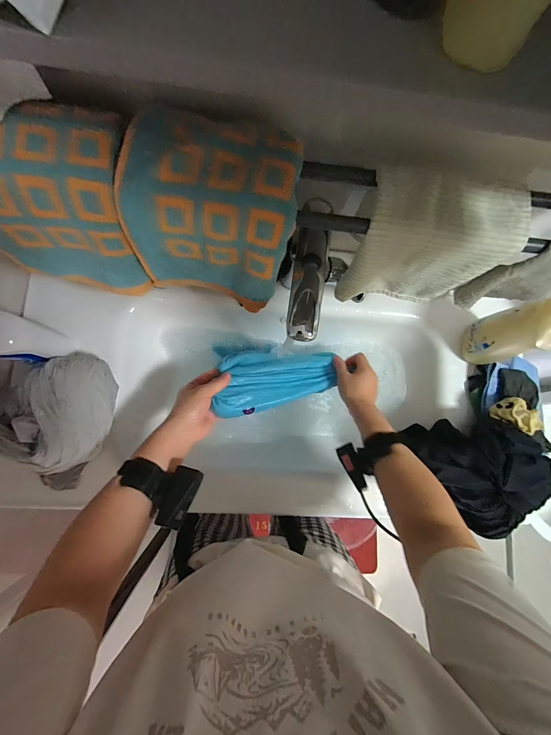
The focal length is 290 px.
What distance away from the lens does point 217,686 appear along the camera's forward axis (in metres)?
0.207

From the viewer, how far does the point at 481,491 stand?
44.8 cm

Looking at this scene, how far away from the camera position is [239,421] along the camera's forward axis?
1.934ft

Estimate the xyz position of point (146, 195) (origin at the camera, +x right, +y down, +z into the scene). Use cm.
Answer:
(-11.5, -15.3, 26.2)

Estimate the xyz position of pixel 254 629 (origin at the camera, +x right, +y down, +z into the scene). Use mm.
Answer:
(-18, 231, 260)

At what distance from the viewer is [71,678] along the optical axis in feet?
0.738

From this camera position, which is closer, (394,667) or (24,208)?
(394,667)

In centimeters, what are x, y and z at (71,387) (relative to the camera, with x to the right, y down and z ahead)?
(-27.8, 2.7, 40.1)

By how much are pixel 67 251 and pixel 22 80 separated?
13.2cm

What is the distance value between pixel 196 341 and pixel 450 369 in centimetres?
48.8

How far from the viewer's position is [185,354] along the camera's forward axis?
582 mm

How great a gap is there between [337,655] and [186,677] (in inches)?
4.40

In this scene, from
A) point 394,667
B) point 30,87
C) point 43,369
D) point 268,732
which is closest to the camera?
point 268,732

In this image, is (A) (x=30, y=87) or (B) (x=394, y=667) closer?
(B) (x=394, y=667)

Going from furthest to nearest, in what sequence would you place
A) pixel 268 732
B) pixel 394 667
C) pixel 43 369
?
pixel 43 369 > pixel 394 667 > pixel 268 732

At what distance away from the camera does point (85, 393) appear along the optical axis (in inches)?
16.14

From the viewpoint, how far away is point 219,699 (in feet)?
0.658

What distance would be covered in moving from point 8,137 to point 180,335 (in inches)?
13.92

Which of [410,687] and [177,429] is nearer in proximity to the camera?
[410,687]

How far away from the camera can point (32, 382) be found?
0.396 m

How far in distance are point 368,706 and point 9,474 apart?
1.836 ft

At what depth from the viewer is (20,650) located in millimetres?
215

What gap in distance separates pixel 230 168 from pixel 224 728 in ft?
1.353
